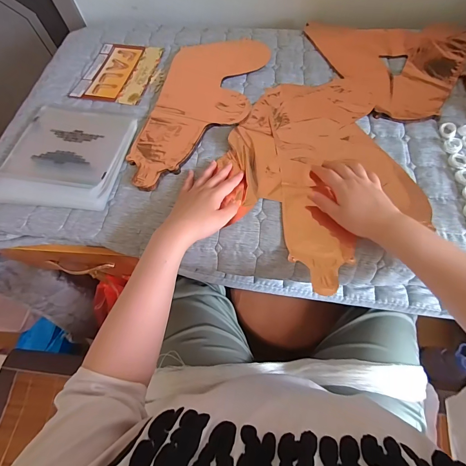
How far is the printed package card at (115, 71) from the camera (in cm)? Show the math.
Opposite edges: (68, 95), (162, 49)
Actual span ≈ 24.6 cm
Apparent span = √((162 − 68)² + (95 − 49)²) = 105 px
Focal length ≈ 290 px
Depth = focal length × actual span / apparent span = 290 × 24.6 / 105 = 67.9 cm
